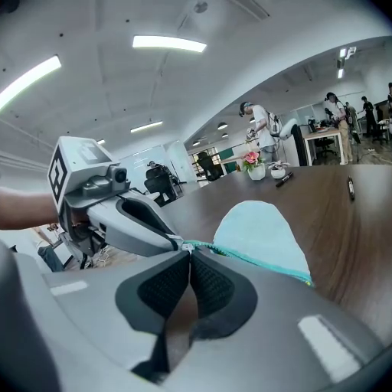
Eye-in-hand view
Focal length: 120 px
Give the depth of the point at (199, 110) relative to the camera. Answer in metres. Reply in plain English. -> Around 3.43 metres.
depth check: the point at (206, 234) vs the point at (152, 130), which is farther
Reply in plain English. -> It's the point at (152, 130).
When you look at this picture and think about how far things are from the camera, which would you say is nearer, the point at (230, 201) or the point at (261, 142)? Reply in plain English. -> Going with the point at (230, 201).
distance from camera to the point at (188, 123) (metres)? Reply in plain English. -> Its depth is about 4.28 metres.
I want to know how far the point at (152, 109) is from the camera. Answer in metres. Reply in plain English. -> 3.61 metres from the camera.
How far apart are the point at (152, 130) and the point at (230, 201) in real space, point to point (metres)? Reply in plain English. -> ~5.47 metres
